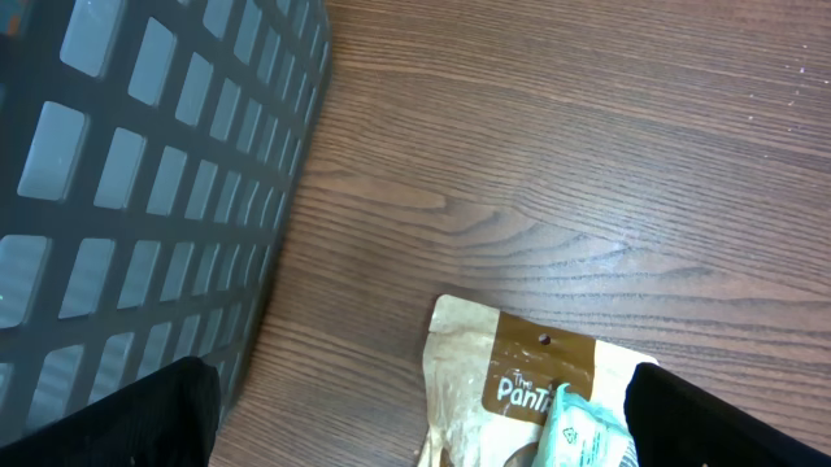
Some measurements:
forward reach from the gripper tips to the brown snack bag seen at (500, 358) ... 13.8 centimeters.
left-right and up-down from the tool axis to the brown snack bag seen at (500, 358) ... 5.4 centimeters right, 11.8 centimeters down.
